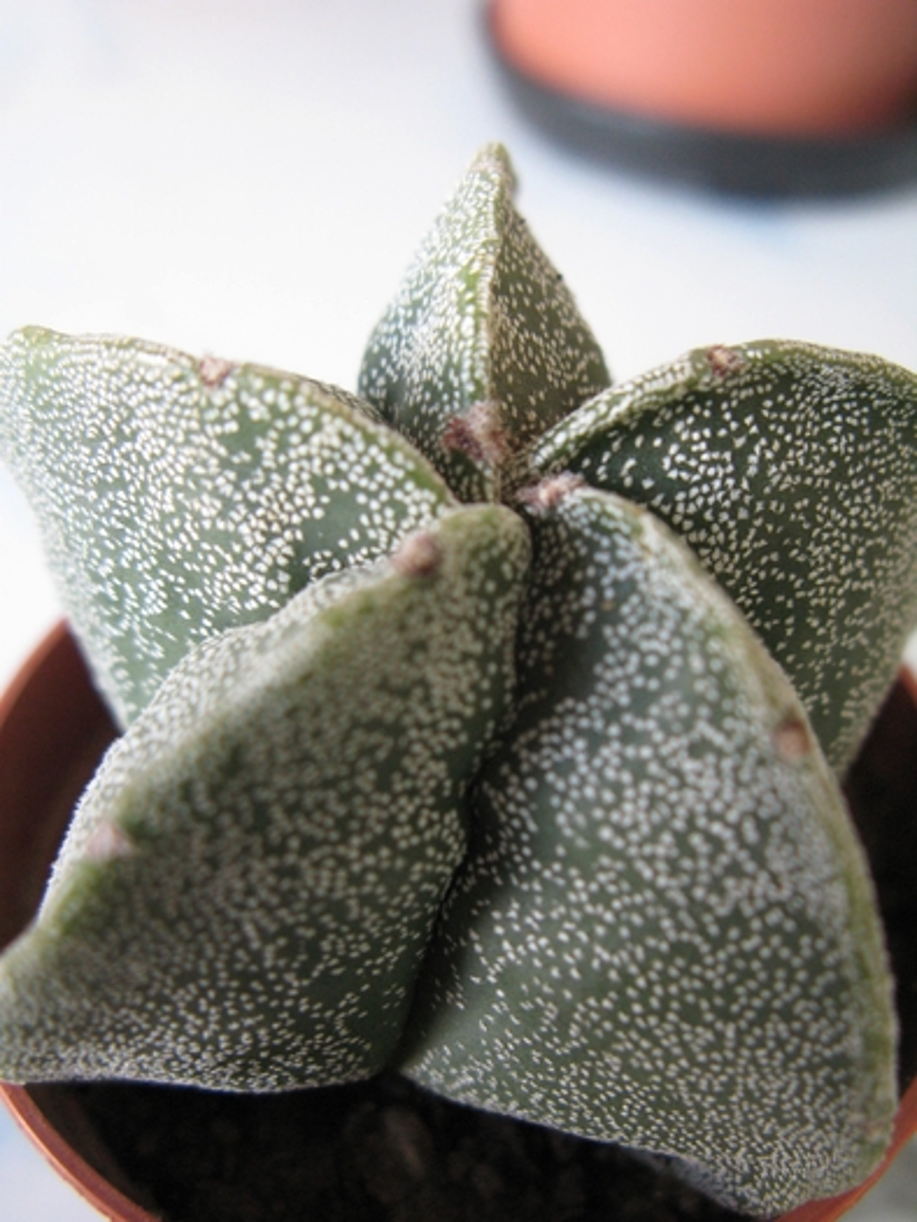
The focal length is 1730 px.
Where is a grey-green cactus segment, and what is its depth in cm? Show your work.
Position in the image: (659, 885)
Opposite edges: (569, 480), (736, 1206)
Apparent size = √((736 − 569)² + (1206 − 480)²) = 745 px
True size ≈ 3.8 cm
Depth = focal length × true size ÷ apparent size = 1730 × 3.8 ÷ 745 = 8.8 cm
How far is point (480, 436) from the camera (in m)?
0.093
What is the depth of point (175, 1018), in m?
0.093
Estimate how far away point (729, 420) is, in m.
0.095
